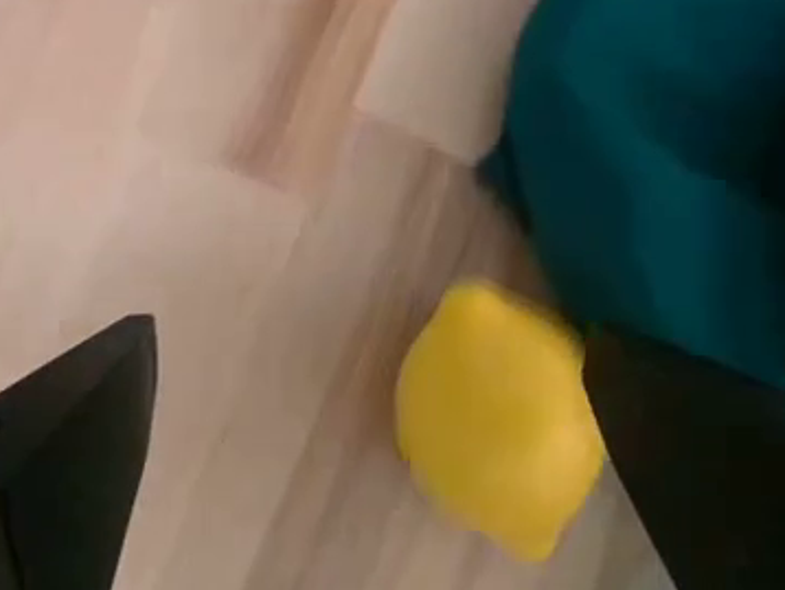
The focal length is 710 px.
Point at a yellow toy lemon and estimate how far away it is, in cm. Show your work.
Position in the image: (496, 424)
Opposite edges: (408, 356), (598, 475)
Apparent span = √((598 - 408)² + (475 - 356)²) = 224 px
True span ≈ 4.6 cm
Depth = focal length × true span / apparent span = 710 × 4.6 / 224 = 14.6 cm
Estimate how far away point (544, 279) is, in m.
0.164
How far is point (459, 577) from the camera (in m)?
0.172
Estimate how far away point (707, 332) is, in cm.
13.4
